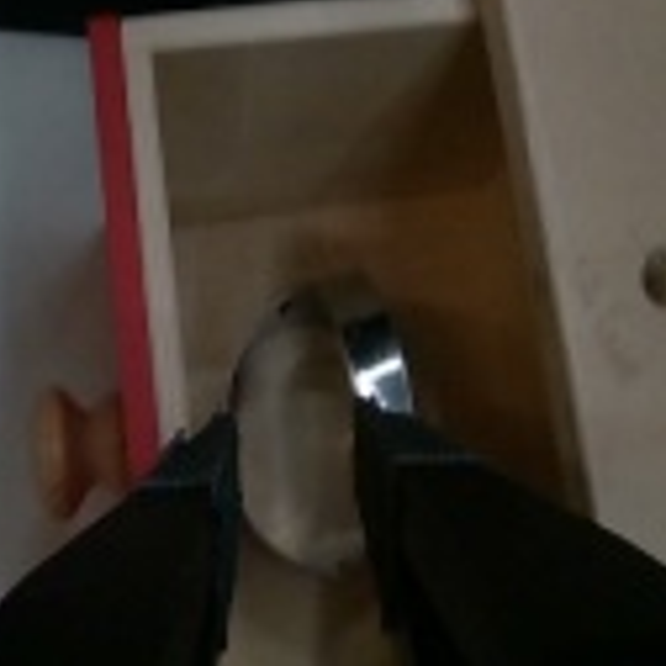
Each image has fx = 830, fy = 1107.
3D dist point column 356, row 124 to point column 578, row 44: 57 mm
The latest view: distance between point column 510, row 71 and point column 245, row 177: 79 mm
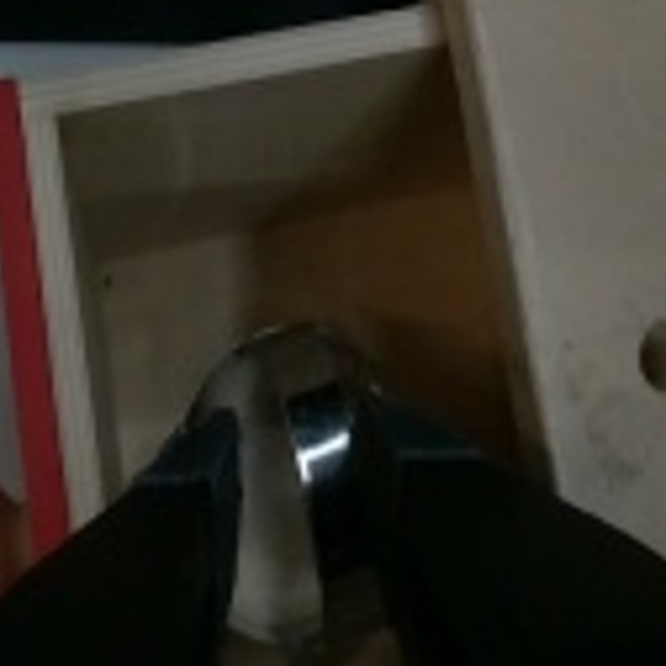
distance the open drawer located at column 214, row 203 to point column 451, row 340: 76 mm
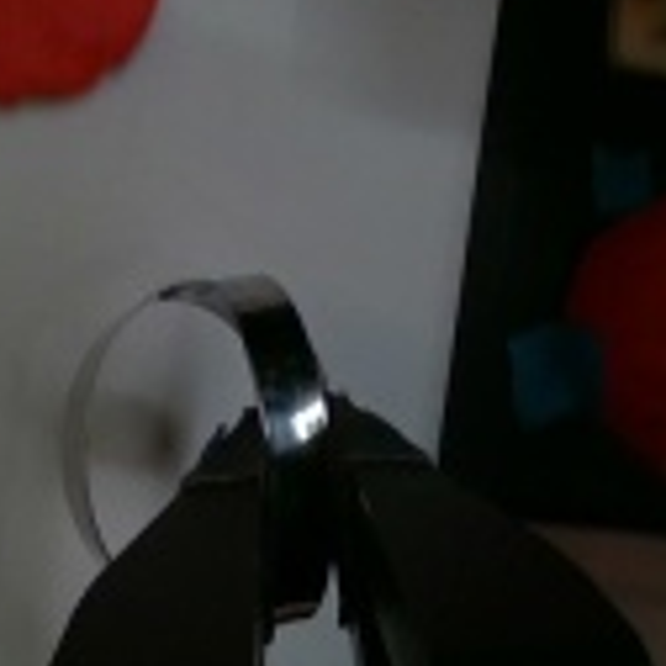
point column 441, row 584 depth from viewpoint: 87 mm
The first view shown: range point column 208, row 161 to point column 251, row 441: 53 mm
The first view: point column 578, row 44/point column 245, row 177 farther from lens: point column 245, row 177
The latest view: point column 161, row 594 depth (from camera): 84 mm
